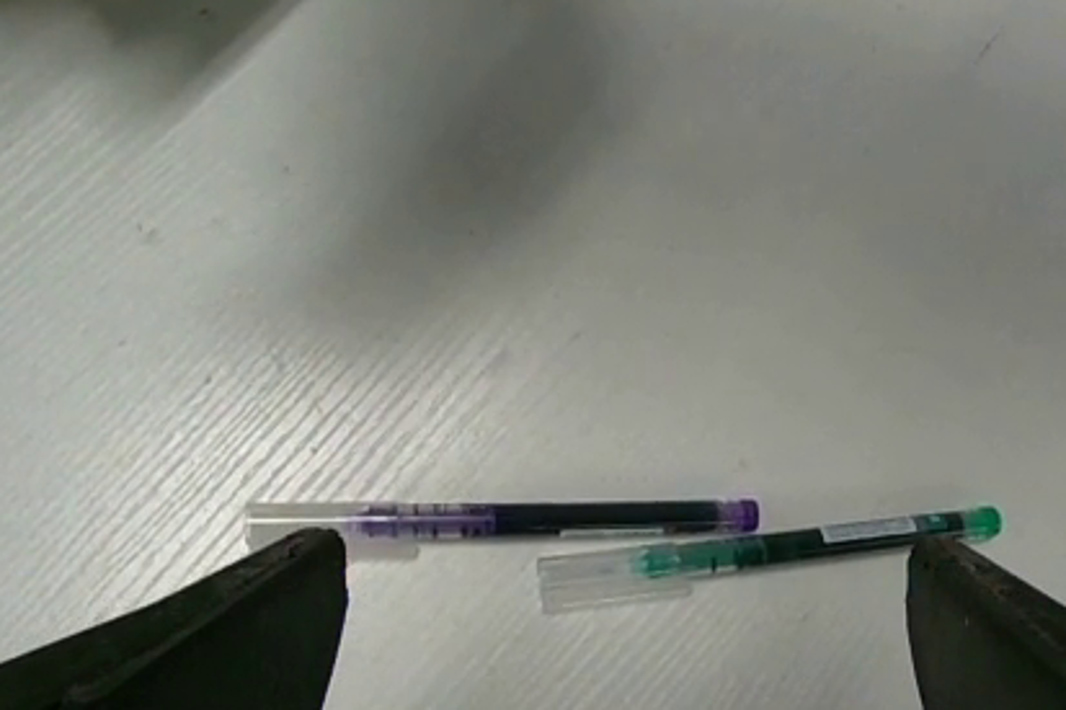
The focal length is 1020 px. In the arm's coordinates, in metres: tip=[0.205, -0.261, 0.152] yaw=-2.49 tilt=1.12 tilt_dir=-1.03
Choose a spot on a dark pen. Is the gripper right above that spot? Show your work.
Dark pen: pixel (509, 517)
Spot straight below the gripper: (528, 608)
Gap right in the image: about -0.006 m
Gap up in the image: about 0.025 m
Image right, in the arm's axes = (cos(yaw), sin(yaw)) = (cos(-2.49), sin(-2.49)) = (-0.795, -0.606)
Image up, in the arm's axes = (-sin(yaw), cos(yaw)) = (0.606, -0.795)
Move = gap right * image right + gap up * image up = -0.006 * (-0.795, -0.606) + 0.025 * (0.606, -0.795) = (0.020, -0.016) m
Target = tip + move = (0.205, -0.261) + (0.020, -0.016) = (0.225, -0.277) m
Length of the move = sqrt(0.020^2 + (-0.016)^2) = 0.026 m
Lined up (within 0.02 m)? 0.026 >= 0.02, so no
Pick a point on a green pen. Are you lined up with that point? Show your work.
Green pen: pixel (767, 551)
Spot straight below the gripper: (528, 608)
Gap right in the image: about 0.068 m
Gap up in the image: about 0.018 m
Image right, in the arm's axes = (cos(yaw), sin(yaw)) = (cos(-2.49), sin(-2.49)) = (-0.795, -0.606)
Image up, in the arm's axes = (-sin(yaw), cos(yaw)) = (0.606, -0.795)
Move = gap right * image right + gap up * image up = 0.068 * (-0.795, -0.606) + 0.018 * (0.606, -0.795) = (-0.043, -0.056) m
Target = tip + move = (0.205, -0.261) + (-0.043, -0.056) = (0.162, -0.317) m
Length of the move = sqrt((-0.043)^2 + (-0.056)^2) = 0.071 m
Lined up (within 0.02 m)? 0.071 >= 0.02, so no
